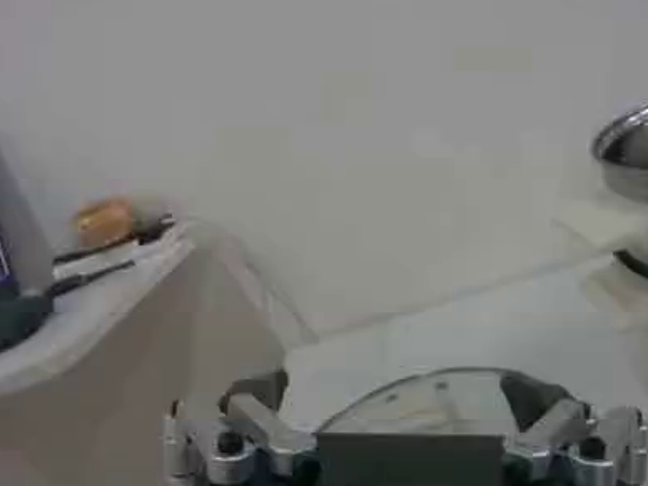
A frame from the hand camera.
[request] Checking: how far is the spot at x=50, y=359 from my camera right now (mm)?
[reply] 478 millimetres.
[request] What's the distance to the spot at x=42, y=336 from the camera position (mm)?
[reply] 552 millimetres.
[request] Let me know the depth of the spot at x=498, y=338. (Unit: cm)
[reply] 61.7 centimetres.
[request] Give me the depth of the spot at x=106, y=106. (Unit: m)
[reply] 0.763 metres.
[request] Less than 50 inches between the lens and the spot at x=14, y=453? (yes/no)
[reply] Yes.
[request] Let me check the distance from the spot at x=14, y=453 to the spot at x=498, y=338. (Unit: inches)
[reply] 32.2 inches.
